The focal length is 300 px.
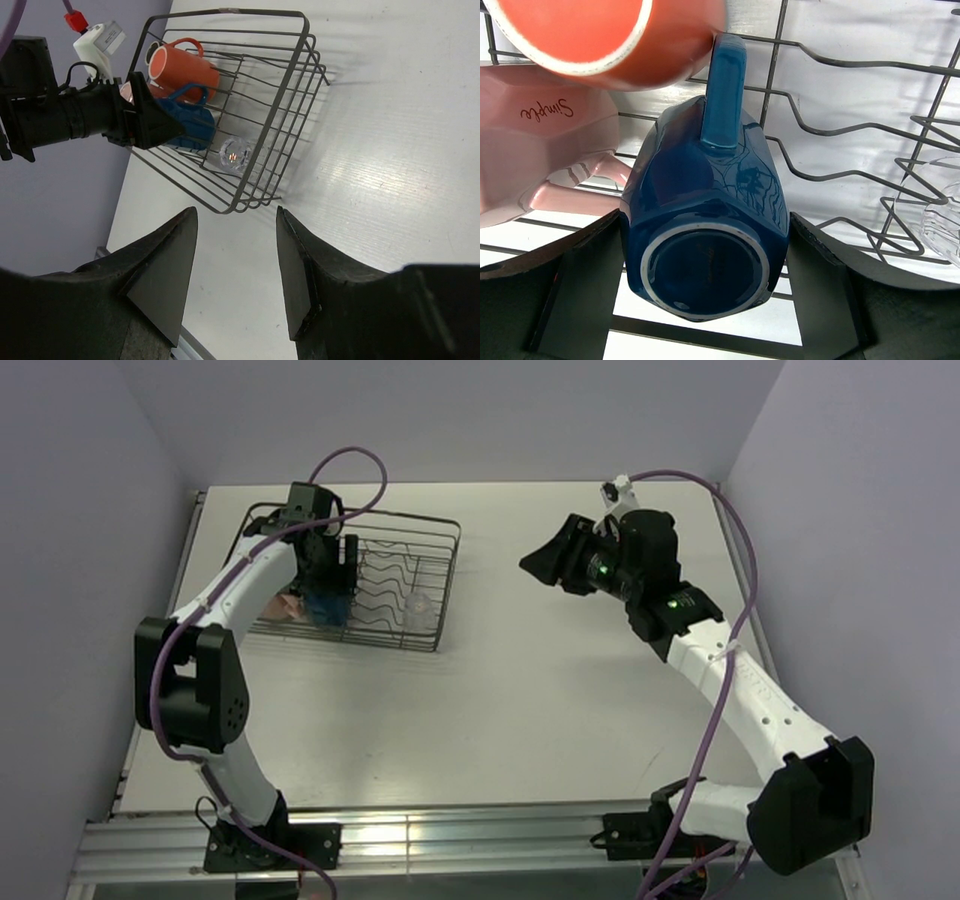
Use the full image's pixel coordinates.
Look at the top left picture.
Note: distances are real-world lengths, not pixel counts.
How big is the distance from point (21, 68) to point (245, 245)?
14.06 inches

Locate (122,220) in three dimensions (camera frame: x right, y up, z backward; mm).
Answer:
(-313, -107, -744)

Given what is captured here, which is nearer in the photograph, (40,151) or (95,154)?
(40,151)

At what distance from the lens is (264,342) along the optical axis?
16.22 inches

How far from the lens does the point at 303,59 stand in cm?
45.0

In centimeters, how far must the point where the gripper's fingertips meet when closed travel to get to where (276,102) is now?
22.1

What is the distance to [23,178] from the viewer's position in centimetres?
65.4

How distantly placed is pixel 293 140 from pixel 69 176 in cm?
58.1

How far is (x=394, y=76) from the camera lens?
1.159ft

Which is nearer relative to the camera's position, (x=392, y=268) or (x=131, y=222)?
(x=392, y=268)

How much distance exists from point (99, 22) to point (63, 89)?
18.27 inches

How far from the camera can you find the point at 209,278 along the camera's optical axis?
50.6 cm

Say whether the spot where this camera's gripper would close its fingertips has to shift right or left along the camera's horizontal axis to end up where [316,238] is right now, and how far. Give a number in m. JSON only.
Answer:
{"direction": "right", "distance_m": 0.029}

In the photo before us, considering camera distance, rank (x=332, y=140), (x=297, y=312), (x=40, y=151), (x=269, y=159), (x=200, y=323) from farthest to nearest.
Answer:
1. (x=40, y=151)
2. (x=200, y=323)
3. (x=269, y=159)
4. (x=332, y=140)
5. (x=297, y=312)

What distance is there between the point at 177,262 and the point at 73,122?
0.982ft

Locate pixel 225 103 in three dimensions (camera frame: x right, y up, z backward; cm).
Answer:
(-3.8, 13.6, -53.5)

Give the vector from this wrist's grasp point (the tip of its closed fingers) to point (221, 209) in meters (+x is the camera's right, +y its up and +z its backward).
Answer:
(-0.037, -0.035, -0.364)

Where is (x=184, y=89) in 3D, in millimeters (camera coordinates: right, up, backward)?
(-101, 147, -487)

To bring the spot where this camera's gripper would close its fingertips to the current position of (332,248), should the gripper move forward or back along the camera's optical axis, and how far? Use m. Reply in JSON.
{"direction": "back", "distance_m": 0.058}

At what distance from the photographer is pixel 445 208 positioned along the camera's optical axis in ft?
0.98

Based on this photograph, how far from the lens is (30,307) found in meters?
0.04

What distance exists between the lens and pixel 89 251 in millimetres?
793

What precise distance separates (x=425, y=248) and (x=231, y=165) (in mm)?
238

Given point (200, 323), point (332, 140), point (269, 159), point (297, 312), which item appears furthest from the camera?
point (200, 323)

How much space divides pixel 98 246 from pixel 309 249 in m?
0.85

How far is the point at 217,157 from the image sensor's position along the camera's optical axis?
542 millimetres

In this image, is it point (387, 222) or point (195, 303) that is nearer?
point (387, 222)
